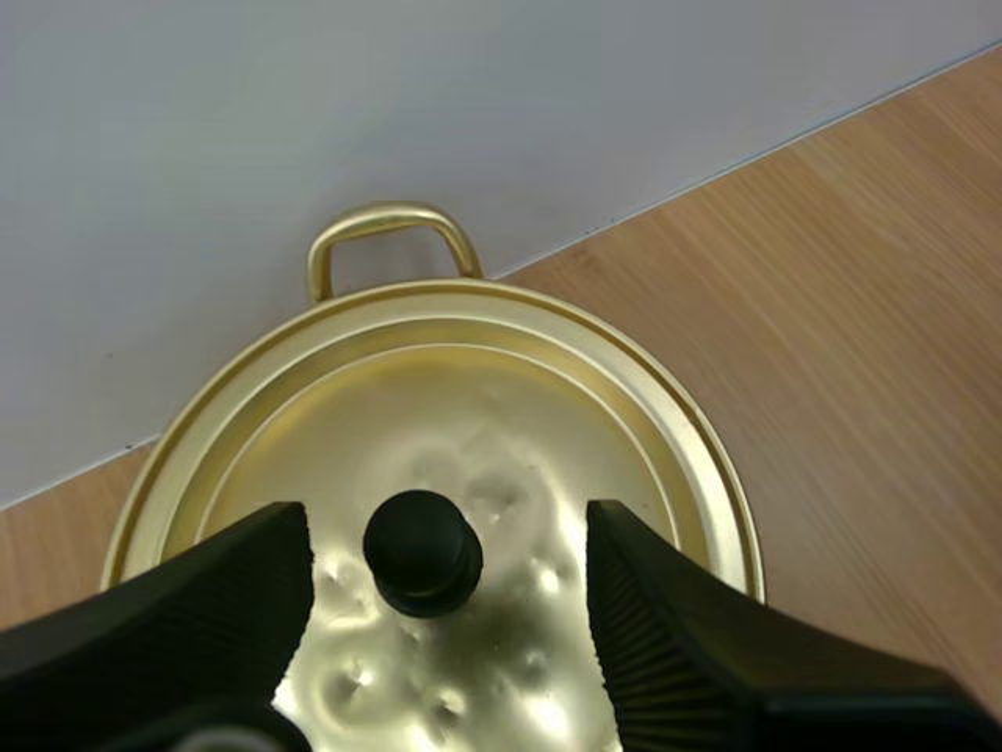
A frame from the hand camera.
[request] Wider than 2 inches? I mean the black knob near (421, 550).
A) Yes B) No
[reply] B)
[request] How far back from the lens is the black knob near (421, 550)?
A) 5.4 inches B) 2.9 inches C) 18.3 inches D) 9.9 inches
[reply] A)
